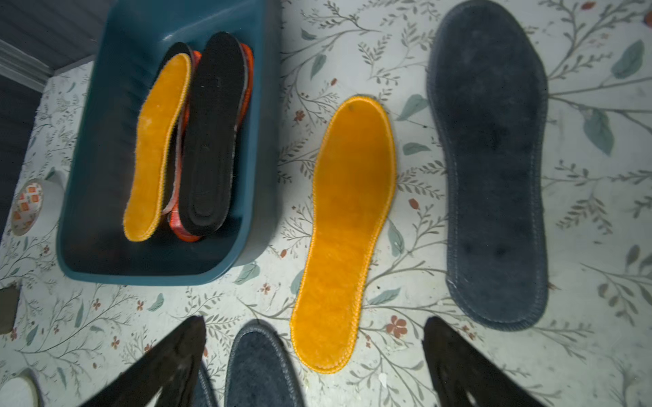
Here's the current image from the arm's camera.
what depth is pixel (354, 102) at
23.2 centimeters

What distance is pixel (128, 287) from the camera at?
29.5 centimeters

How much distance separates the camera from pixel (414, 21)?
23.4 centimeters

